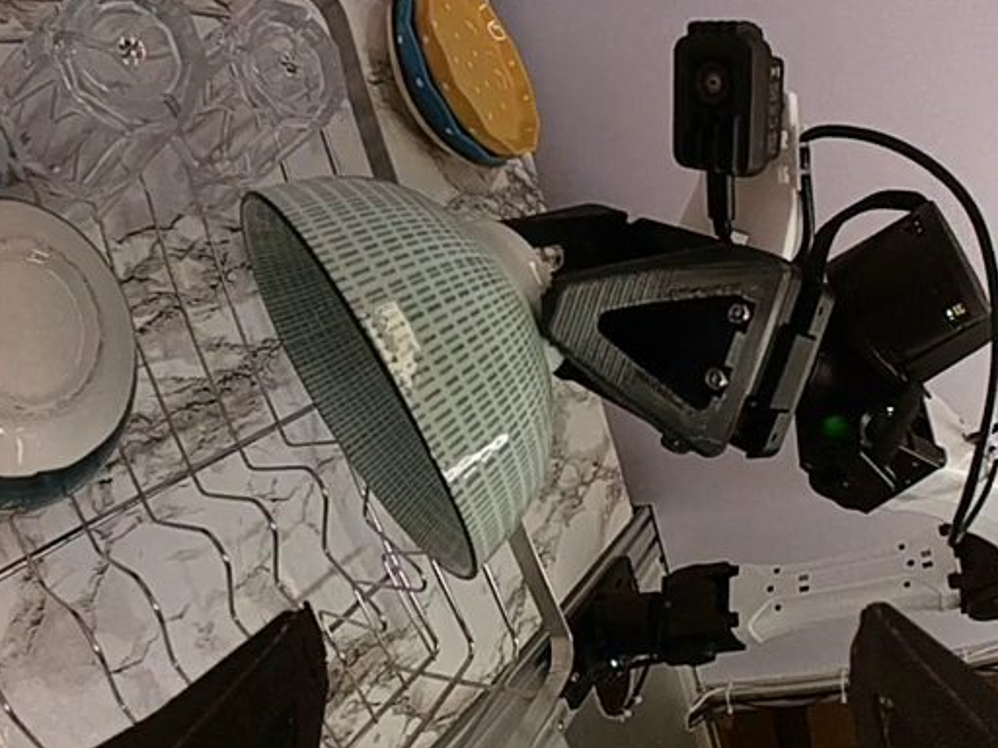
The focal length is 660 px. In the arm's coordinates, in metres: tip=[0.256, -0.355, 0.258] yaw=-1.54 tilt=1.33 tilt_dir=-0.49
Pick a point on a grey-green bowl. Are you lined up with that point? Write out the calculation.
Grey-green bowl: pixel (408, 336)
Spot straight below the gripper: (39, 598)
Offset right in the image ≈ -0.021 m (measured parallel to the ground, though from here the point appears right of the landing spot)
Offset up in the image ≈ 0.054 m
Image right, in the arm's axes = (cos(yaw), sin(yaw)) = (cos(-1.54), sin(-1.54)) = (0.031, -1.000)
Image up, in the arm's axes = (-sin(yaw), cos(yaw)) = (1.000, 0.031)
Move = offset right × image right + offset up × image up = -0.021 × (0.031, -1.000) + 0.054 × (1.000, 0.031) = (0.053, 0.023) m
Target = tip + move = (0.256, -0.355) + (0.053, 0.023) = (0.309, -0.332) m
Distance to move = √(0.053² + 0.023²) = 0.058 m
Lined up (within 0.02 m)? 0.058 ≥ 0.02, so no
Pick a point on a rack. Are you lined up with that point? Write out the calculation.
Rack: pixel (227, 517)
Spot straight below the gripper: (39, 598)
Offset right in the image ≈ 0.089 m
Offset up in the image ≈ 0.065 m
Image right, in the arm's axes = (cos(yaw), sin(yaw)) = (cos(-1.54), sin(-1.54)) = (0.031, -1.000)
Image up, in the arm's axes = (-sin(yaw), cos(yaw)) = (1.000, 0.031)
Move = offset right × image right + offset up × image up = 0.089 × (0.031, -1.000) + 0.065 × (1.000, 0.031) = (0.068, -0.087) m
Target = tip + move = (0.256, -0.355) + (0.068, -0.087) = (0.324, -0.442) m
Distance to move = √(0.068² + (-0.087)²) = 0.110 m
Lined up (within 0.02 m)? 0.110 ≥ 0.02, so no
